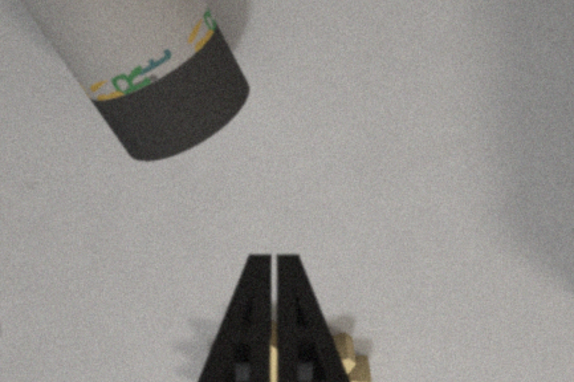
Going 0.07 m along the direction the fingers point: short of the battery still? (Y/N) N
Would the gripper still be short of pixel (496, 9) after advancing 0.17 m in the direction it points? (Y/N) N
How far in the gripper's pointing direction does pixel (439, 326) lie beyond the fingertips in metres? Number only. 0.063
